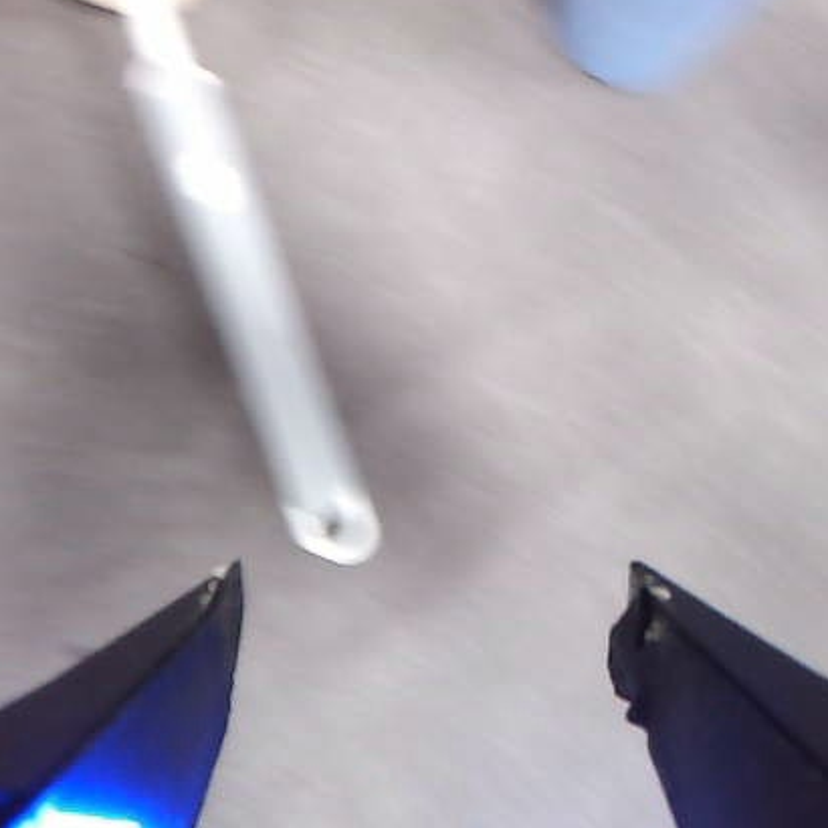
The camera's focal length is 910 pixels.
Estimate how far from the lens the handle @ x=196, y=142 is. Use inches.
About 11.2 inches.
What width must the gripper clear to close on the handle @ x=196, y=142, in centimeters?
2.7 centimeters wide.
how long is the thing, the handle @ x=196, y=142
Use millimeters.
I make the handle @ x=196, y=142 about 175 millimeters.
